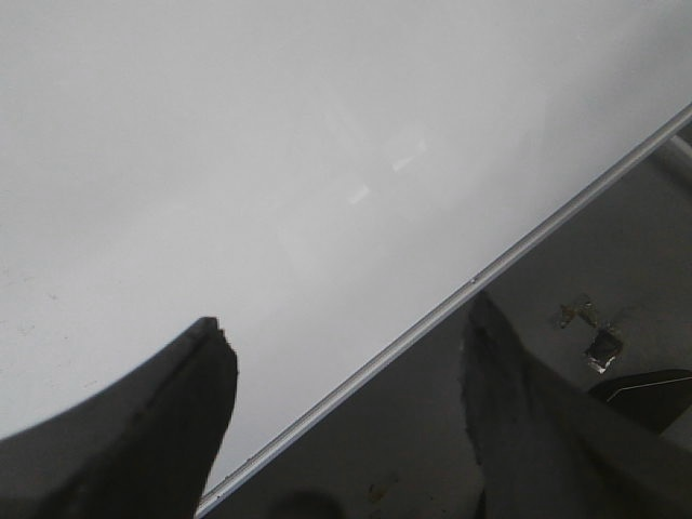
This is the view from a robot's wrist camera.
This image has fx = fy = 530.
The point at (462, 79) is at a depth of 369 mm.
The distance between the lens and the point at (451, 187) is 408 mm.
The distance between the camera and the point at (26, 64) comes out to 255 mm.
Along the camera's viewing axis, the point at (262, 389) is 416 mm out.
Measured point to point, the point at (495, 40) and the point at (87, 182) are 276 mm apart.
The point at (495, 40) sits 366 mm from the camera.
